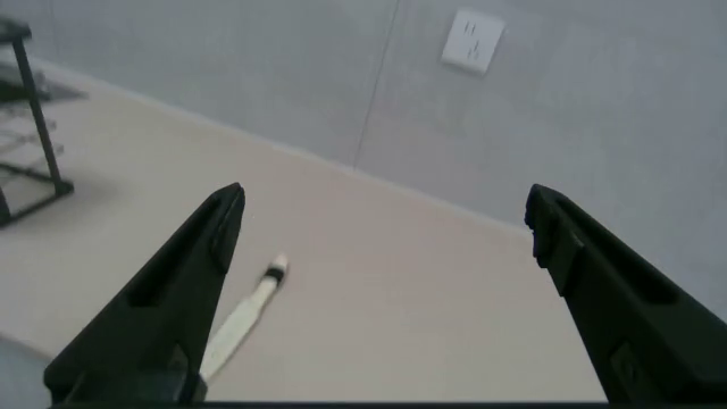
Prompt: So how far away from us is the surface at (723, 73) in this picture? A rough figure will do.
Response: 55 centimetres

Prompt: How far off is the knife at (242, 324) from whoever took this picture? A rough figure will do.
Response: 39 centimetres

Prompt: Taking the surface at (409, 238) as the closer one, how much farther is the surface at (98, 110)? A rough figure will do.
Response: 10 centimetres

